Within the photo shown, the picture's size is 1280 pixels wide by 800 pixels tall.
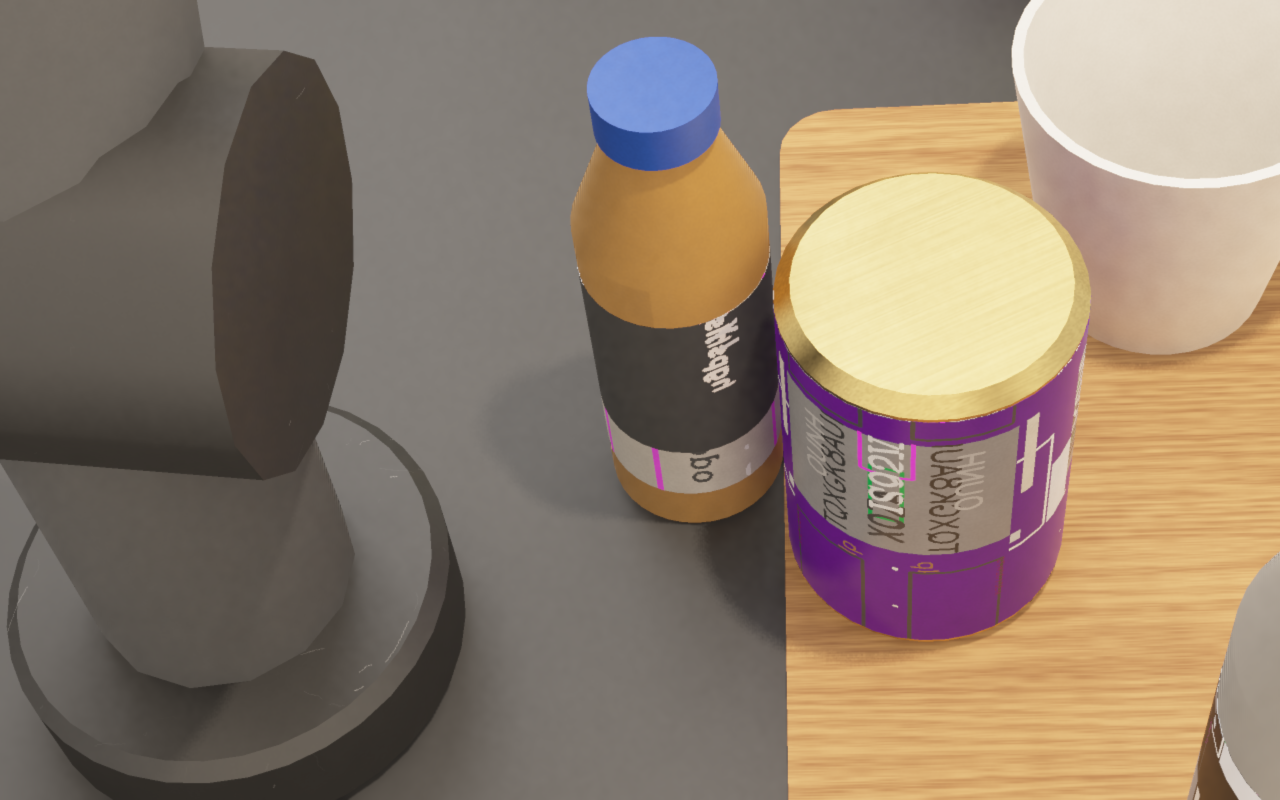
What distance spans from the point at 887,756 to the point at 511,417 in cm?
15.3

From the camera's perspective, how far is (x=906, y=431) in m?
0.491

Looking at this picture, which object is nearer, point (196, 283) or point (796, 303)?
point (196, 283)

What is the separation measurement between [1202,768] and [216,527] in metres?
0.224

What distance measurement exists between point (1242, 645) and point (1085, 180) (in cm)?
18.2

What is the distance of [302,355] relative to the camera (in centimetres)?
46.4

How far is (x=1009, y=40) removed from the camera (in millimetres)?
698

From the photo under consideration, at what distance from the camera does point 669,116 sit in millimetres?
487

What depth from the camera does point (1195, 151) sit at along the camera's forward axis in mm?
637

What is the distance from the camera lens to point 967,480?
0.507 m

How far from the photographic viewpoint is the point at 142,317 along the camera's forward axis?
1.355 feet

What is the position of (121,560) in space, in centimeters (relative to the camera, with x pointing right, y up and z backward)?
(-11.9, -3.7, -49.6)

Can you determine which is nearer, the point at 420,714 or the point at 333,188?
the point at 333,188

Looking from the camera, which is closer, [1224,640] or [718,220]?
[718,220]

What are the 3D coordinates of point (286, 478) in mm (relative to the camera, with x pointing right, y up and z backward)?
(-83, -18, -507)

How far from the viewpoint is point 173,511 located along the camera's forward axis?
48.3 centimetres

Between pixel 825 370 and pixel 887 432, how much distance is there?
2.0 centimetres
